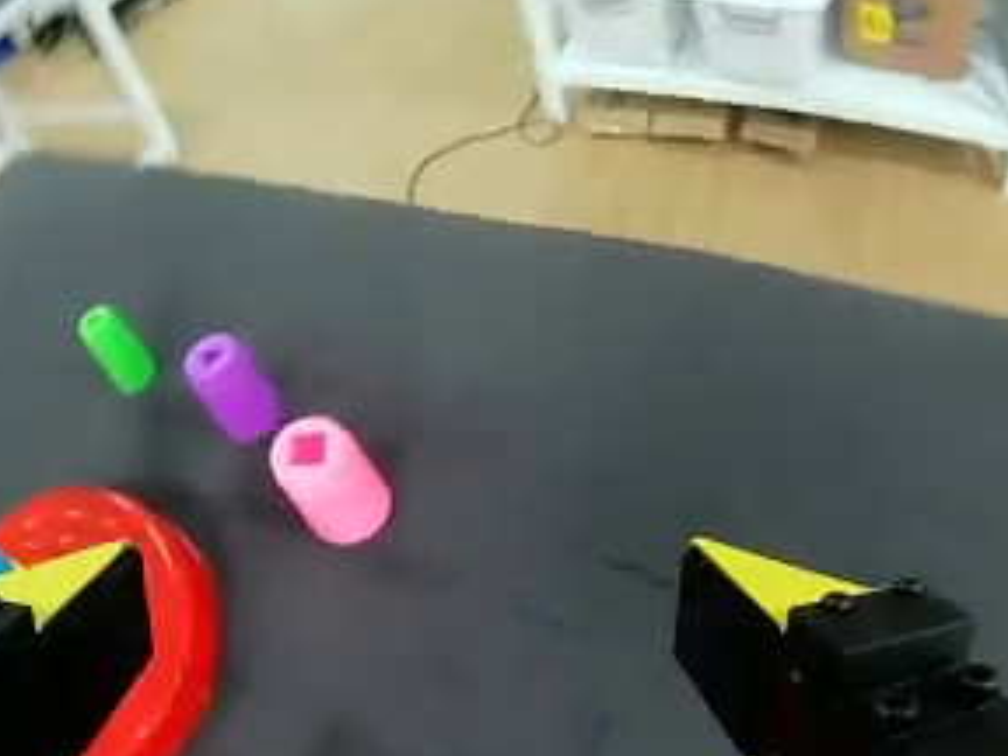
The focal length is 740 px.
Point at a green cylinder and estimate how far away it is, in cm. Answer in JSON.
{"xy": [117, 351], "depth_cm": 40.8}
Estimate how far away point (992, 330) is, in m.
0.296
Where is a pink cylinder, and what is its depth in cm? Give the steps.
Pixel: (320, 467)
Endpoints: (296, 503), (365, 455)
Size in pixels = √((365 − 296)² + (503 − 455)²) = 84 px
True size ≈ 3.6 cm
Depth = focal length × true size ÷ size in pixels = 740 × 3.6 ÷ 84 = 31.7 cm
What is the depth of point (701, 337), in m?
0.351
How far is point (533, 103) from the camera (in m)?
1.835
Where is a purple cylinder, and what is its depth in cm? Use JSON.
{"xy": [225, 379], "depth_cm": 35.0}
